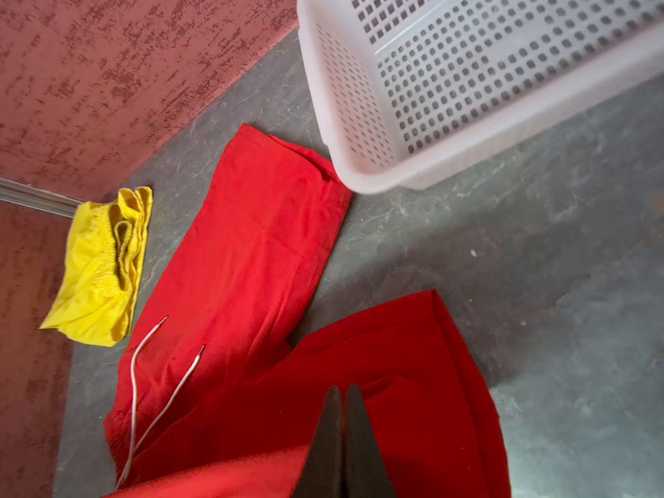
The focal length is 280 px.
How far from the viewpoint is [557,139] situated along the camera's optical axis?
0.229 metres

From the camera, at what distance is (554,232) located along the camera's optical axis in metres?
0.218

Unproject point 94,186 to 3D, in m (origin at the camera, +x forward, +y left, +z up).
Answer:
(0.761, 0.635, 0.157)

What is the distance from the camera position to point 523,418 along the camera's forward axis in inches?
8.15

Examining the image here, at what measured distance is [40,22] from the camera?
1.394 feet

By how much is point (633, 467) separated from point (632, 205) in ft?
0.534

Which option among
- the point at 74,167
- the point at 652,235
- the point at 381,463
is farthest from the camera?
the point at 74,167

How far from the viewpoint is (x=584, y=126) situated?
0.221 meters

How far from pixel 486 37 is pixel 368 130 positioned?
15.2 centimetres

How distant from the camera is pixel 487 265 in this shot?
0.239 m

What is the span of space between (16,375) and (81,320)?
7.83 inches

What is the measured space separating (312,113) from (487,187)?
25.3 centimetres

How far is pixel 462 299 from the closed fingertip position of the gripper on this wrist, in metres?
0.187

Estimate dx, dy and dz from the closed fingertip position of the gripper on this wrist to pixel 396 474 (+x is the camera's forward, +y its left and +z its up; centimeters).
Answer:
(0.7, -2.2, -2.8)

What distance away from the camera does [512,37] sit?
257 mm

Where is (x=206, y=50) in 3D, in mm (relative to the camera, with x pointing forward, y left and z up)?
(504, 226, 337)

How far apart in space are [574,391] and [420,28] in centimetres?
35.7

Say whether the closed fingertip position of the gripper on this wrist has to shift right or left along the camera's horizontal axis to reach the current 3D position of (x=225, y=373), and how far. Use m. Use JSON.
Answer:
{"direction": "left", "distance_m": 0.134}

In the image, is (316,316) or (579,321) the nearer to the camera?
(579,321)

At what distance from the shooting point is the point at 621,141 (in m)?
0.207

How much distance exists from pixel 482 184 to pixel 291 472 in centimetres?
25.1

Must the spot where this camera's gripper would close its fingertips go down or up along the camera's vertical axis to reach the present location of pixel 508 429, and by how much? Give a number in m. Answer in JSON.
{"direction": "down", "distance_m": 0.079}

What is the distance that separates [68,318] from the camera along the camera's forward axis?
1.902ft

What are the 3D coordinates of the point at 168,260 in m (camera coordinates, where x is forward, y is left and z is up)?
(0.502, 0.288, -0.018)

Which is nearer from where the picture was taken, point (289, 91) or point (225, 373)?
point (225, 373)

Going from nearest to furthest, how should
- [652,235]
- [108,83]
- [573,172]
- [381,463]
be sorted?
[381,463] < [652,235] < [573,172] < [108,83]

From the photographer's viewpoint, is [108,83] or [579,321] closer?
[579,321]
